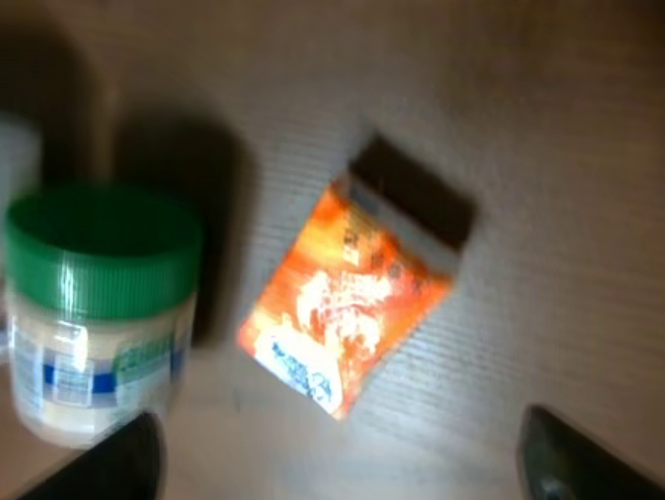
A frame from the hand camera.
The green-lidded jar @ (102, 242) sits 0.159 m from the camera.
The orange pouch sits 0.154 m from the camera.
To center on the green-lidded jar, the arm must translate left.
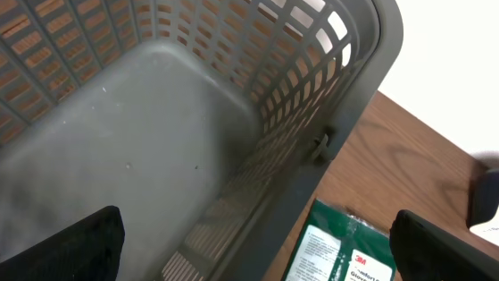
The grey plastic lattice basket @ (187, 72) sits 0.464 m from the camera.
To center on the grey plastic lattice basket, the arm must translate left.
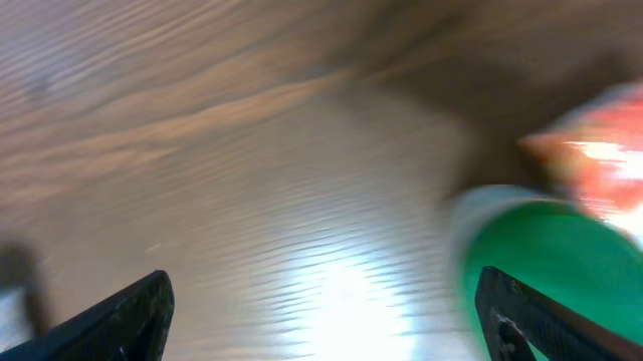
The green-lidded container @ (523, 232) sits 0.118 m from the camera.
To center on the green-lidded container, the arm must translate right.
